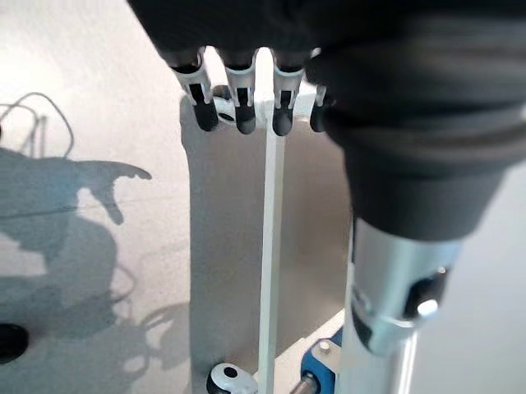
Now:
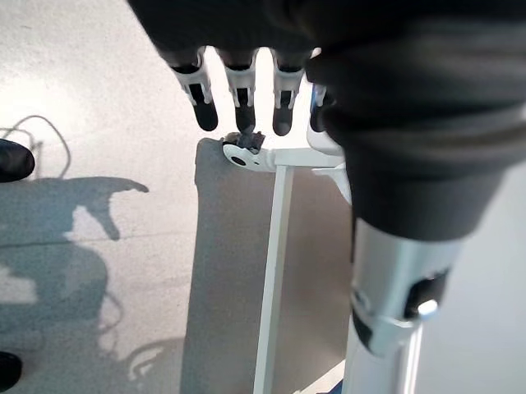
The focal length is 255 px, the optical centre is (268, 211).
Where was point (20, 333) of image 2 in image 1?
[24, 304]
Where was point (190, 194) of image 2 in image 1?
[179, 157]
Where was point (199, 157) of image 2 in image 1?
[184, 117]
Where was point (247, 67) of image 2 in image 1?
on the gripper
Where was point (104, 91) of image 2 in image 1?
[70, 44]
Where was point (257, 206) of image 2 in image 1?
[251, 165]
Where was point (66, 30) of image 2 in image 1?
out of view
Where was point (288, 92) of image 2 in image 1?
on the gripper
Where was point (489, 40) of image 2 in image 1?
on the gripper
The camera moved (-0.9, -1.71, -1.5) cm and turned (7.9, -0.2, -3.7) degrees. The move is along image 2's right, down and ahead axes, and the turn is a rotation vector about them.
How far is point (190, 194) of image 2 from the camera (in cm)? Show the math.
In image 1: (179, 157)
Lens distortion: small
Without the rotation = (179, 157) rotated by (-7.9, 0.2, 3.7) degrees = (184, 187)
Disparity in y = 187 − 194 = -7 px, too small to triangulate
Depth by eye ≈ 59.0 cm
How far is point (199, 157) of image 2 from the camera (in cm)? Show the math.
In image 1: (184, 117)
Lens distortion: small
Without the rotation = (184, 117) rotated by (-7.9, 0.2, 3.7) degrees = (193, 150)
Disparity in y = 150 − 157 = -7 px, too small to triangulate
Depth by eye ≈ 59.4 cm
